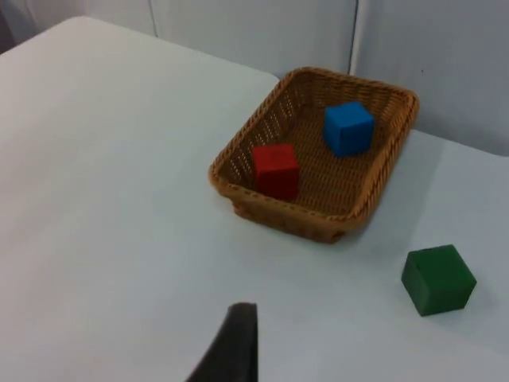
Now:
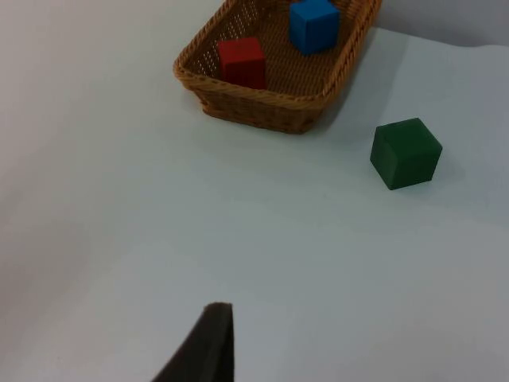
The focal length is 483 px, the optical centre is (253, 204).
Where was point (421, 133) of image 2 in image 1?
[455, 263]
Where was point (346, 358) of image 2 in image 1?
out of view
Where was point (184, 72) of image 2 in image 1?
[218, 179]
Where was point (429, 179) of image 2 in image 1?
[462, 307]
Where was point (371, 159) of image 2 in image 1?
[402, 279]
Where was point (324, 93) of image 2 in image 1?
[356, 213]
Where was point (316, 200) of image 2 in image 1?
[344, 322]
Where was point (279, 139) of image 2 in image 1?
[308, 248]
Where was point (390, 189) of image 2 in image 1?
[421, 315]
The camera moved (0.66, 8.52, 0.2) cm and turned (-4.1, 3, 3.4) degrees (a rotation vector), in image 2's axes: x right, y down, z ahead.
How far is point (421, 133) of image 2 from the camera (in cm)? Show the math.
Same point in image 1: (455, 263)
Lens distortion: small
Corrected for the turn = (455, 263) rotated by (4.1, -3, -3.4) degrees = (427, 216)
Parallax in y = 216 - 133 = 83 px
Pixels from centre = 216 - 204 = 12 px
Depth = (focal length * move down - pixels from centre * move ahead) / parallax = (483 * 8.52 - 12 * 0.2) / 83 = (4115.16 - 2.4) / 83 = 4112.76 / 83 = 49.6 cm
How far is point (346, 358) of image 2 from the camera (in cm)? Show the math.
Same point in image 1: out of view, so can't triangulate
Estimated depth ≈ 39.8 cm
